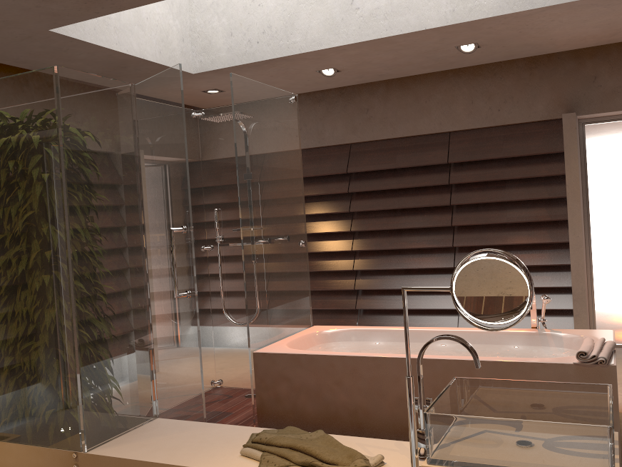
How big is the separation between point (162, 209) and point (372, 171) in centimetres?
279

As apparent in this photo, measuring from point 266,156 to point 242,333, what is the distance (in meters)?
1.51

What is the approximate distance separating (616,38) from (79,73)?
14.0 feet

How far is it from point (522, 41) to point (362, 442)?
3740 millimetres

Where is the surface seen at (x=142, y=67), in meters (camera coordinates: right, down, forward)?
(-1.26, -1.24, 4.73)

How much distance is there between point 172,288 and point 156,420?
1571mm

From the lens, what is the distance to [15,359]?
6.82ft

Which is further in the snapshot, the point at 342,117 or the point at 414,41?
the point at 342,117

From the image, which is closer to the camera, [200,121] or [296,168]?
[296,168]

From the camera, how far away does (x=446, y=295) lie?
583 centimetres

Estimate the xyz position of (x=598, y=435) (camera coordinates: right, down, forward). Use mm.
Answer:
(610, 427, 1342)

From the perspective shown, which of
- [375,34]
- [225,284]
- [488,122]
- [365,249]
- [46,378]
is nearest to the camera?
[46,378]

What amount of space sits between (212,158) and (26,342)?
3066 millimetres

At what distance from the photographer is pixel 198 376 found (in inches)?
141

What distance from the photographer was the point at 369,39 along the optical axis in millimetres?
4397

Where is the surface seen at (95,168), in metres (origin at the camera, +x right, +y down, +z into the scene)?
(-0.70, -0.21, 2.06)

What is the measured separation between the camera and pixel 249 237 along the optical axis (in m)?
3.92

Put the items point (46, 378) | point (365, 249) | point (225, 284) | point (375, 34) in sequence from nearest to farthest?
point (46, 378)
point (375, 34)
point (225, 284)
point (365, 249)

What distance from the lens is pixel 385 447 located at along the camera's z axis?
72.9 inches

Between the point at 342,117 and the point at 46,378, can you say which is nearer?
the point at 46,378

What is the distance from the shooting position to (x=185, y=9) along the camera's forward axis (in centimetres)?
499

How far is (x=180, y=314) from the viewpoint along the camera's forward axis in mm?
3705

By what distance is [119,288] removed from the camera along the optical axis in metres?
2.13
